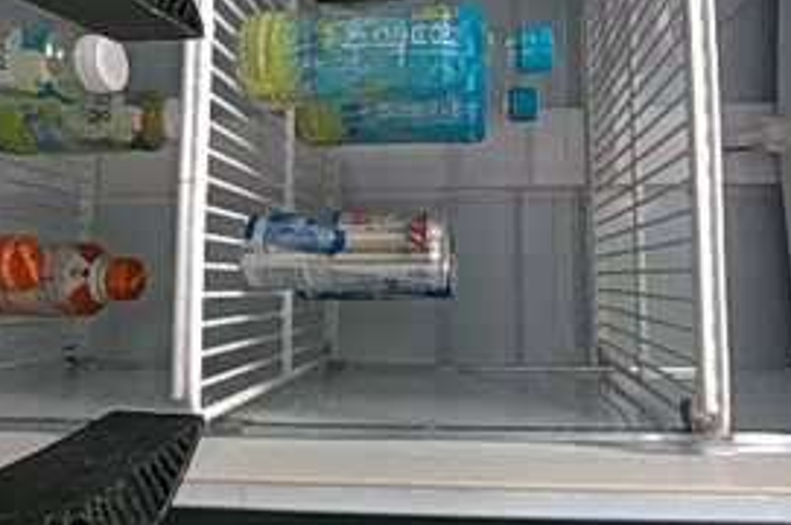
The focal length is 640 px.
Question: Panning which way, left or right, would bring the lid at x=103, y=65 through the centre of the view before it exits?
Answer: left

Question: Is the lid more or less of a hazard to an arm working on the right side of the view than to one on the left?
Answer: less

